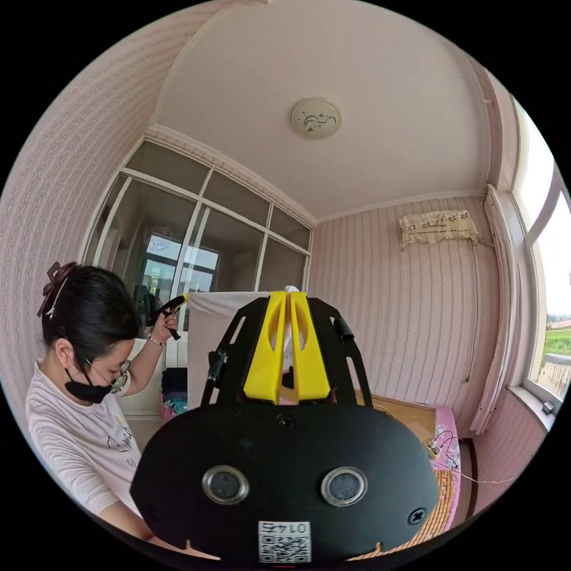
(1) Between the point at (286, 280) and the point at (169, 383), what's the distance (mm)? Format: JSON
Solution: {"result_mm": 2125}
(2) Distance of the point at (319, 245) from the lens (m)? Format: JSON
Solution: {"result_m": 2.830}
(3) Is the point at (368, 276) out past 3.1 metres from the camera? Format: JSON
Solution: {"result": false}
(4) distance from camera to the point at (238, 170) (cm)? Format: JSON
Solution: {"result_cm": 183.6}
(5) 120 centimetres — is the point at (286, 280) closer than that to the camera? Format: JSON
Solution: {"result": false}
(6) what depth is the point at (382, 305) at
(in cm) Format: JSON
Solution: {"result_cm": 192.1}
